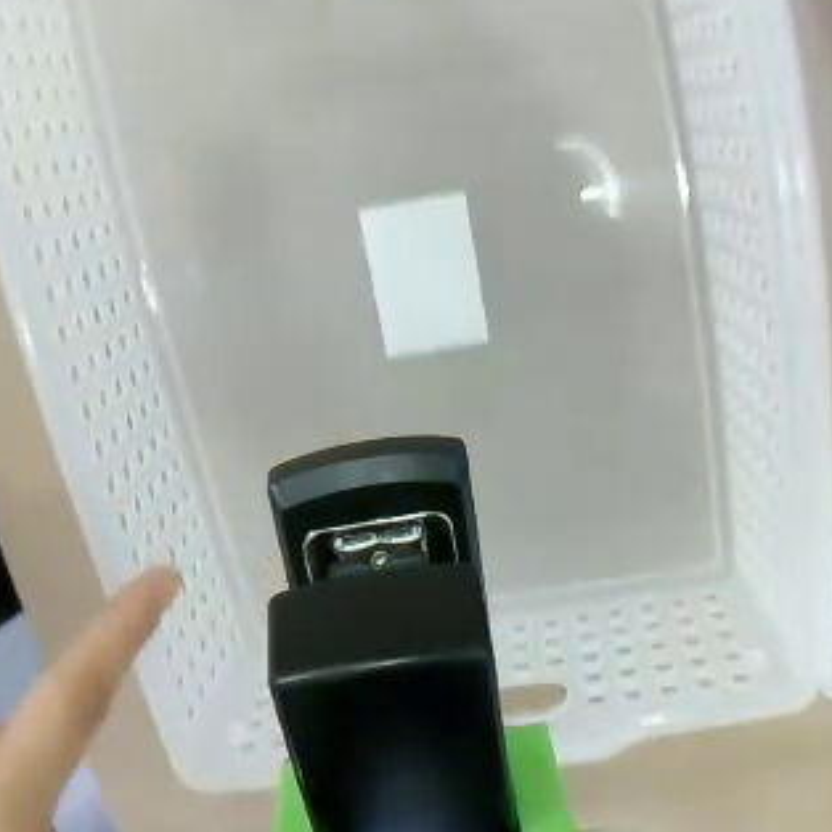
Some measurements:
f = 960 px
the white label at column 425, row 263 width (real): 3 centimetres.
the white label at column 425, row 263 long side: 5 centimetres.
